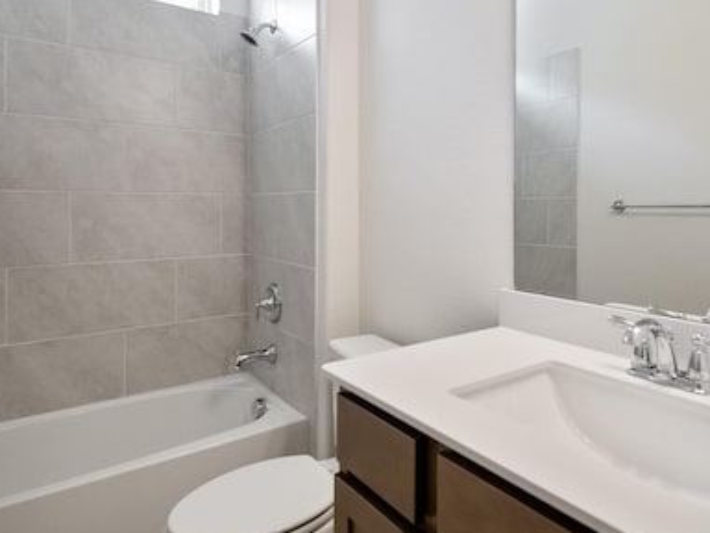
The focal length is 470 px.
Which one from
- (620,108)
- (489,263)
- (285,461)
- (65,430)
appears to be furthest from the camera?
(65,430)

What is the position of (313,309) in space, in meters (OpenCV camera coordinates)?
(-0.14, 0.16, 1.86)

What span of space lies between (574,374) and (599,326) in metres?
0.16

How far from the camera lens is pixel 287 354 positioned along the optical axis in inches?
82.4

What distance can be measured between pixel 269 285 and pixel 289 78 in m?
0.93

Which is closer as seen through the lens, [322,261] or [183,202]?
[322,261]

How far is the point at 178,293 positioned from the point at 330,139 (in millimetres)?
1149

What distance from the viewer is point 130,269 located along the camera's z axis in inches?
89.7

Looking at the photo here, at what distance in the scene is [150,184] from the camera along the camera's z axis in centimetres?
228

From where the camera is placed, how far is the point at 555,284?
1094 mm

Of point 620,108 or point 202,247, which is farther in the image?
point 202,247

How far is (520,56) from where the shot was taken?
1.12 metres

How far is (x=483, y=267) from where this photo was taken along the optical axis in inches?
51.0

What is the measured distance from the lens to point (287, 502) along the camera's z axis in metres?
1.33

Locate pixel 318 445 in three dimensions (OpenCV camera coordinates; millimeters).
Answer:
(-115, 656, 1829)

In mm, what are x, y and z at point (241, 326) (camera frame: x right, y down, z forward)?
(-563, 297, 2550)

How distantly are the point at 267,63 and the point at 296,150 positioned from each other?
549mm

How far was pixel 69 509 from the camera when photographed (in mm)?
1623

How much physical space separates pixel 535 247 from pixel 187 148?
71.3 inches

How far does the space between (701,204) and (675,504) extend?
625mm

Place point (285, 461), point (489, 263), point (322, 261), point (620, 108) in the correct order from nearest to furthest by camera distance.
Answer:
1. point (620, 108)
2. point (489, 263)
3. point (285, 461)
4. point (322, 261)

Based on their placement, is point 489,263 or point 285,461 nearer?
point 489,263

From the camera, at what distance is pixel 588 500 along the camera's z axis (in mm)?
484
